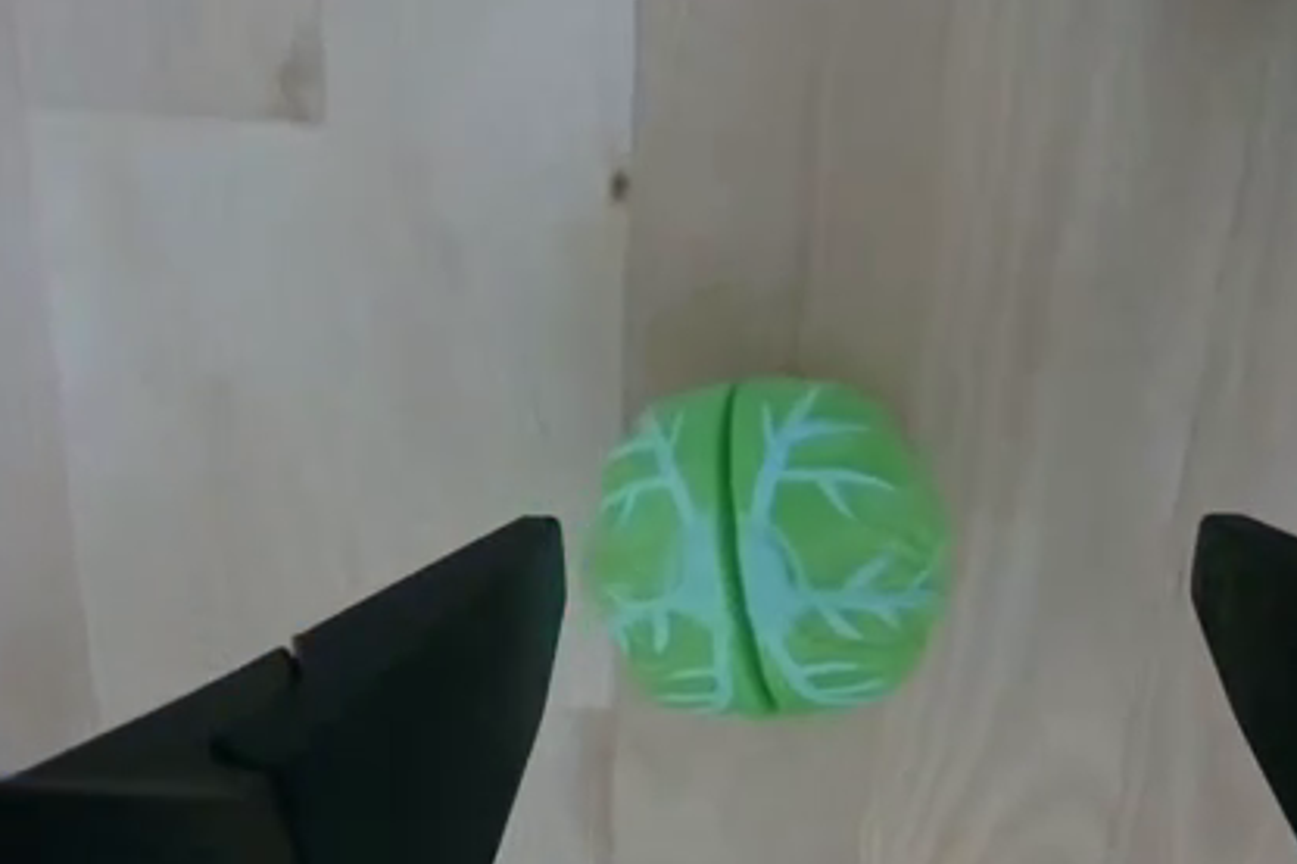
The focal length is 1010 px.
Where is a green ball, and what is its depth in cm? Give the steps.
Location: (765, 572)
Edges: (587, 547), (946, 547)
Apparent size = 946 − 587 = 359 px
Physical size ≈ 4.9 cm
Distance from the camera = focal length × physical size ÷ apparent size = 1010 × 4.9 ÷ 359 = 13.8 cm
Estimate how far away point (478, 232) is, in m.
0.15
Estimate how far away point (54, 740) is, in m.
0.18
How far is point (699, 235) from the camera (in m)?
0.15
